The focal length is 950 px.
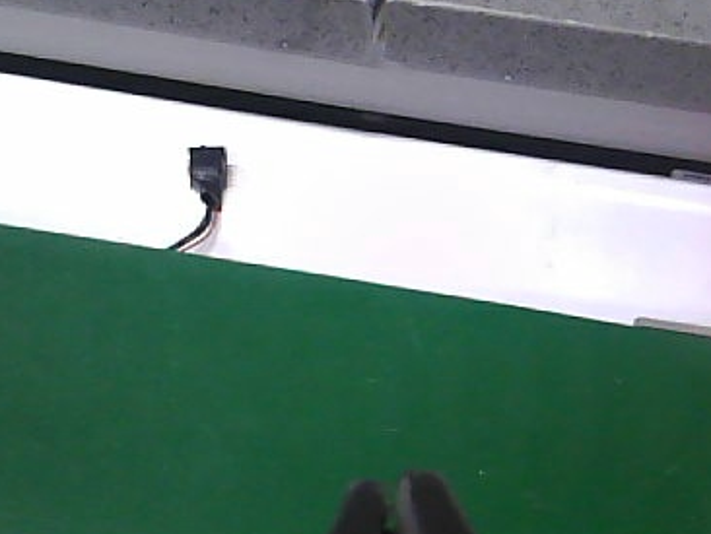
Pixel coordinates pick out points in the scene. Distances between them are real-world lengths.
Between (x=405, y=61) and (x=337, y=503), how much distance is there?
0.886 ft

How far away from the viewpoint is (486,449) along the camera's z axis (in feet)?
1.130

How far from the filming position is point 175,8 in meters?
0.526

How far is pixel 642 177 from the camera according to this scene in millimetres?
539

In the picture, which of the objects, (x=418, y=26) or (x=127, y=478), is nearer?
(x=127, y=478)

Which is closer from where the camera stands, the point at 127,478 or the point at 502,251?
the point at 127,478

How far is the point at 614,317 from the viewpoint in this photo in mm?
471

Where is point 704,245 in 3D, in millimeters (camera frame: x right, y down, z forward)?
(185, -11, 502)

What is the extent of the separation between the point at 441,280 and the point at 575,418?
5.89 inches

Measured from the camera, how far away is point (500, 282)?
0.487 metres

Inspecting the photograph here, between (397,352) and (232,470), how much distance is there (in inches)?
3.11

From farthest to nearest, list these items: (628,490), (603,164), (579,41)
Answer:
(603,164)
(579,41)
(628,490)

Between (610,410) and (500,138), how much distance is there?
253 mm

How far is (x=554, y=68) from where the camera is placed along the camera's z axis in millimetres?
497

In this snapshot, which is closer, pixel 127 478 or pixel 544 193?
pixel 127 478

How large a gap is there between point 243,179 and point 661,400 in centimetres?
27.3

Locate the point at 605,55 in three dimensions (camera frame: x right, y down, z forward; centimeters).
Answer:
(12.6, -10.7, 48.3)

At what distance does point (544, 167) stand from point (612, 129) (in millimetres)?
43

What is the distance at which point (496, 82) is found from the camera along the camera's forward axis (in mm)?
526

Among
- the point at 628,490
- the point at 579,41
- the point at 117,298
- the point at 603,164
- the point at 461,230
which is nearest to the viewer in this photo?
the point at 628,490

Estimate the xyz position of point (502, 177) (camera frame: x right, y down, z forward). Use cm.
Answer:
(8.3, -5.1, 54.0)

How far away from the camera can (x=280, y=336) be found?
0.378 meters

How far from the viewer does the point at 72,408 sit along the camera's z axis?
0.356 m
